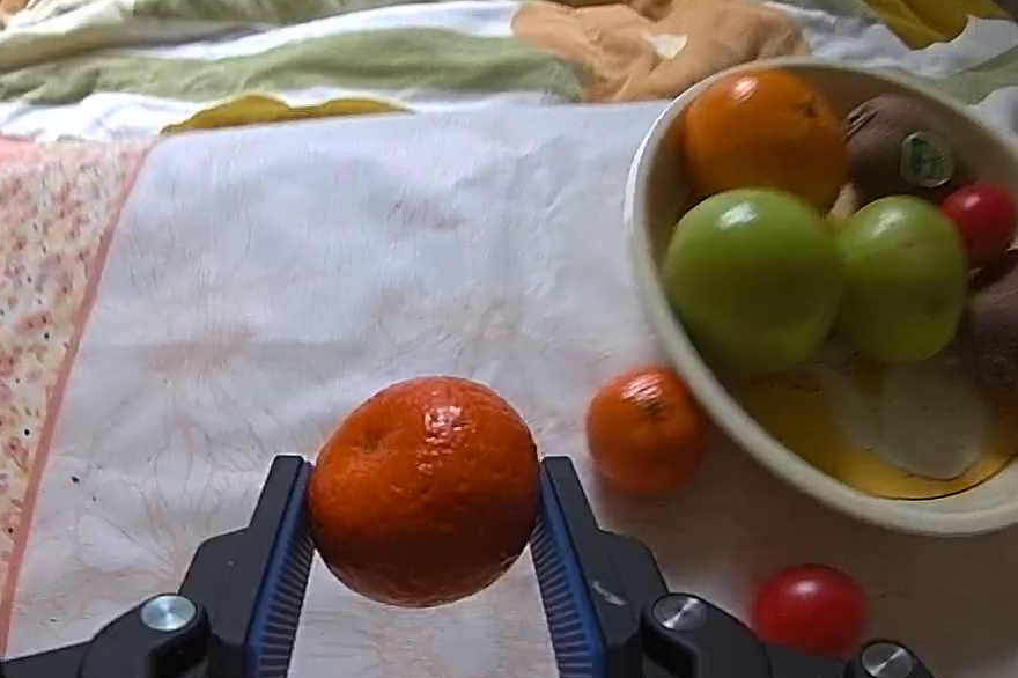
Q1. If the green kiwi sticker @ x=927, y=163 shifted slightly right in the frame, would the horizontal distance between the green kiwi sticker @ x=927, y=163 and the mandarin @ x=426, y=481 shrink?
A1. no

Q2. Suppose the red tomato @ x=805, y=608 gets bumped leftward in the photo. Does that move it toward the centre?
A2. yes

Q3. After rotating the image a quarter turn to the right, would the green kiwi sticker @ x=927, y=163 sit above or below the mandarin @ x=426, y=481?
A3. below

Q4. Suppose the image were accidentally flipped top-to-bottom. On which side of centre would the red tomato @ x=805, y=608 then be, left or right?
A4. right

